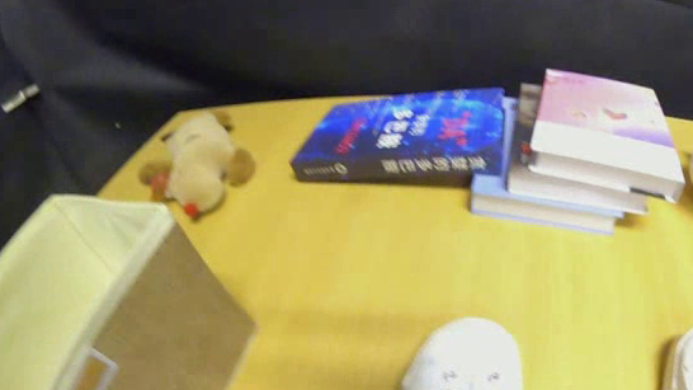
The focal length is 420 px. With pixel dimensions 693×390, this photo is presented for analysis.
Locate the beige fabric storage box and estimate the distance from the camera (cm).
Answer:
(85,363), 19.9 cm

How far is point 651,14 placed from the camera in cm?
52.1

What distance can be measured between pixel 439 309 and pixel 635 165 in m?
0.245

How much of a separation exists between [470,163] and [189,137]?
42.4 cm

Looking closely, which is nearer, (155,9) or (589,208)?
(589,208)

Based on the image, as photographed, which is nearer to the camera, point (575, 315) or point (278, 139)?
point (575, 315)

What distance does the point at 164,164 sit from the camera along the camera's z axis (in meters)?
0.575

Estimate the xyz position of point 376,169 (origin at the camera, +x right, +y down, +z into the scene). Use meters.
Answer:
(0.035, -0.035, 0.494)

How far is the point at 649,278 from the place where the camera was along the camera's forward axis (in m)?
0.313

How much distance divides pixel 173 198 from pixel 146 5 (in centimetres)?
54.9

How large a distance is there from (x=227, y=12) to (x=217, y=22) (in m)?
0.035

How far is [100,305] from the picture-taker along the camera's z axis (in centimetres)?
21.8

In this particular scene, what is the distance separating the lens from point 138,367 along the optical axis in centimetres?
24.0

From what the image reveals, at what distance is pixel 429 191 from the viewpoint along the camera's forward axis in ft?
1.602

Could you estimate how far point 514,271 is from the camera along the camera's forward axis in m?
0.363

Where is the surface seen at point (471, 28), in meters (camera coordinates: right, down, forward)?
(0.201, -0.337, 0.647)

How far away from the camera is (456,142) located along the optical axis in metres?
0.443

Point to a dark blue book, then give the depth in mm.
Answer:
[402,135], 498 mm
